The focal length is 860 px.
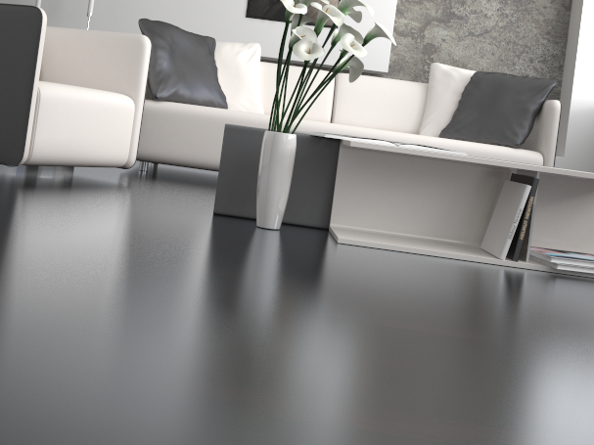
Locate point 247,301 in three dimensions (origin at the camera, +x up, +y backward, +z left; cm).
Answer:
(-14, -163, 9)

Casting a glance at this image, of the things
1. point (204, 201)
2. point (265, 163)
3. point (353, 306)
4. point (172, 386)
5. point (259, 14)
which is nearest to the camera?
point (172, 386)

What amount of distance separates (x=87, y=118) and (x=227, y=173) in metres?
0.82

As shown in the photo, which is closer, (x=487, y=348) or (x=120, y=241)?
(x=487, y=348)

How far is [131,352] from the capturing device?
3.91 ft

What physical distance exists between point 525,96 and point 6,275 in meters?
3.69

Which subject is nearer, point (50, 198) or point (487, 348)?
point (487, 348)

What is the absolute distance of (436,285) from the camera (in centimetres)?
216

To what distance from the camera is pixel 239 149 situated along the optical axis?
2956 mm

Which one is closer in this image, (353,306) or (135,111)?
(353,306)

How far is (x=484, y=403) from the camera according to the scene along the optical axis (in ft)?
3.99

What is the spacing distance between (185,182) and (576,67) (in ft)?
13.0

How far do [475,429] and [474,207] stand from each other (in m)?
1.94

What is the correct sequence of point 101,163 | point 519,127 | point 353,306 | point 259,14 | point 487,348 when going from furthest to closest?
1. point 259,14
2. point 519,127
3. point 101,163
4. point 353,306
5. point 487,348

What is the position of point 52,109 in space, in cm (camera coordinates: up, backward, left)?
(43, -324, 94)

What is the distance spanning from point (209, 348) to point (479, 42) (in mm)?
6280

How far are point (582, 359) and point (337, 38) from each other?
146 centimetres

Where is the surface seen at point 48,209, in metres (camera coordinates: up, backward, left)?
(0.03, -2.49, 0.72)

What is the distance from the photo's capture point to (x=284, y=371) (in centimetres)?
122

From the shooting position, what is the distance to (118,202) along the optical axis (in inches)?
115

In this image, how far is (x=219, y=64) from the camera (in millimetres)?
4919

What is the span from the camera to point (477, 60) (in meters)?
7.12

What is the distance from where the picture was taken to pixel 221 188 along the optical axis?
9.73 ft
